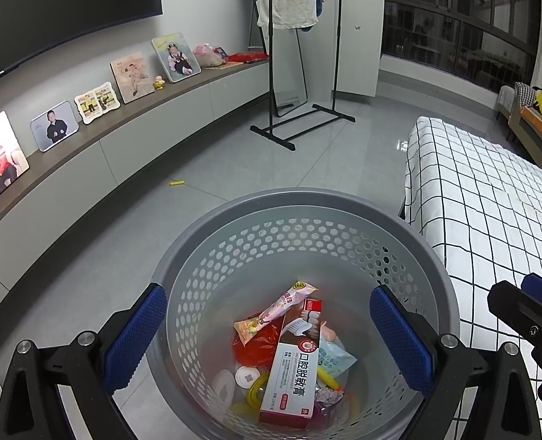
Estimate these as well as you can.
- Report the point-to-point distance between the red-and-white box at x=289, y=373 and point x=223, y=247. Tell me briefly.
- ~16.4 cm
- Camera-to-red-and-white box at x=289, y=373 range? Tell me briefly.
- Close to 25.1 cm.
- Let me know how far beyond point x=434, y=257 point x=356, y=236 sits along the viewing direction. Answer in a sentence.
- That's about 8.1 cm.
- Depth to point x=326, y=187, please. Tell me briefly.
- 102.6 cm or so.
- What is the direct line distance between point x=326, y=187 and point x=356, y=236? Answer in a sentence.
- That's roughly 76.8 cm.
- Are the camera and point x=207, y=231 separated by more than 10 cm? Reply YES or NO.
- YES.
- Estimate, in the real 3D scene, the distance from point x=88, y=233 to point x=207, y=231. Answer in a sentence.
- I get 91.1 cm.
